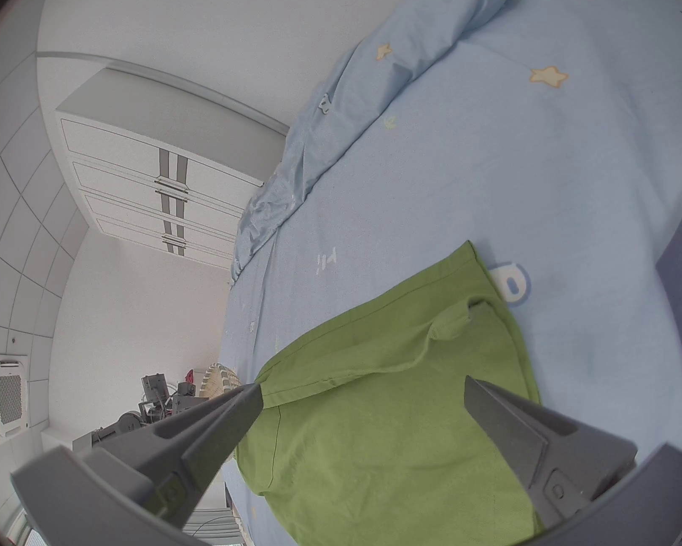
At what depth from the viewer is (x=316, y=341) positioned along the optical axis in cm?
26.7

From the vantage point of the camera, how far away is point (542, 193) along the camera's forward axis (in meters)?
0.103

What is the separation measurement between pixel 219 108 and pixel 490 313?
1764mm

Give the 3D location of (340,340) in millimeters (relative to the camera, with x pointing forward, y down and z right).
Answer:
(229, 73, -1)

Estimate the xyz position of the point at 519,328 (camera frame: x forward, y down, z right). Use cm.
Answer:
(9.9, 3.2, 10.2)

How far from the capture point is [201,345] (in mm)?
2882

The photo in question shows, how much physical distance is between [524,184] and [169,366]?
3.880 m

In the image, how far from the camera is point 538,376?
3.30 inches

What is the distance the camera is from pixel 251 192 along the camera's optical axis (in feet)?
4.252

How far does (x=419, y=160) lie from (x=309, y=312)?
0.816ft

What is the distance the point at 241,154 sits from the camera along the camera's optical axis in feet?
3.826

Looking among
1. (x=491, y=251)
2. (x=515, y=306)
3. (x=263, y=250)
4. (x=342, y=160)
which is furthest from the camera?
(x=263, y=250)

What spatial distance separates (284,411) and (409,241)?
261 millimetres

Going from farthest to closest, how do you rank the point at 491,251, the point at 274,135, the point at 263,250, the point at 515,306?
1. the point at 274,135
2. the point at 263,250
3. the point at 491,251
4. the point at 515,306

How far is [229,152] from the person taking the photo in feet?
3.674

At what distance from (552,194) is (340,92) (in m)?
0.433

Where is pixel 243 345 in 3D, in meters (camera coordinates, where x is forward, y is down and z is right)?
(0.628, 0.221, -0.302)

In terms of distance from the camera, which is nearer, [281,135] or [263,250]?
[263,250]

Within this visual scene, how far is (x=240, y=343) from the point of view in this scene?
0.685 meters

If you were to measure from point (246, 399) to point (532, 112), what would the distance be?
0.869 ft

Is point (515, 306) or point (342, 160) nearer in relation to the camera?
point (515, 306)

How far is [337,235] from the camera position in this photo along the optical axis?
316 millimetres

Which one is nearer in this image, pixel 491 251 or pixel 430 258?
pixel 491 251
